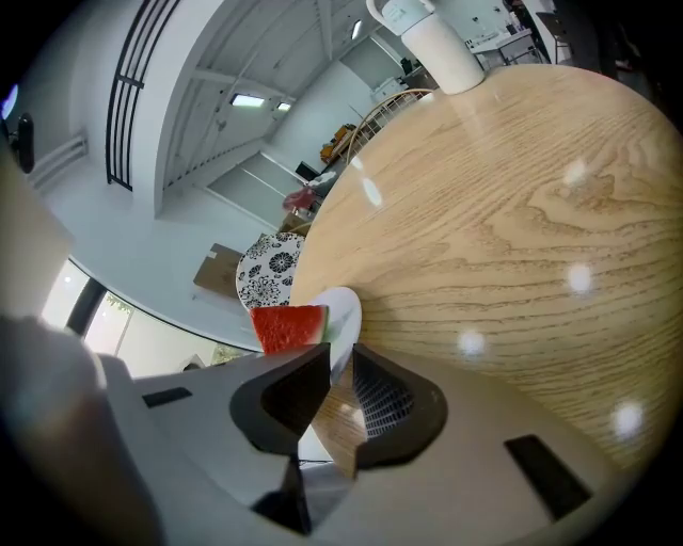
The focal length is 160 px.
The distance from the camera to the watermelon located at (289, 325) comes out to 0.14 meters.
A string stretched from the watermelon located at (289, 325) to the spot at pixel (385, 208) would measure 0.16 meters.
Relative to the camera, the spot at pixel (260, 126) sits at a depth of 3.34 meters.
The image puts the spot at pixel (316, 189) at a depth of 3.83 meters.
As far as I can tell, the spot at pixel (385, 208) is 0.18 meters from the camera.
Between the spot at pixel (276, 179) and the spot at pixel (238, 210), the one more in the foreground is the spot at pixel (238, 210).
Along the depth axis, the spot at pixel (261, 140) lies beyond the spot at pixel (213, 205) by 1.77 meters.
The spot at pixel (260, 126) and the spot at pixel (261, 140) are 0.92 meters apart.
